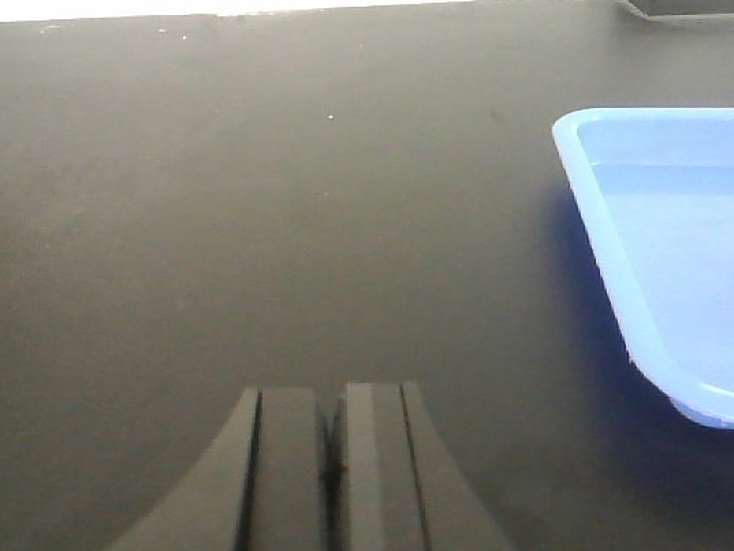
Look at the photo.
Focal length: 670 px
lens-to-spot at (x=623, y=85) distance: 55.0cm
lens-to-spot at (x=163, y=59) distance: 63.3cm
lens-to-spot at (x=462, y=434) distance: 27.2cm
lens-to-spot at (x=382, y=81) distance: 57.6cm
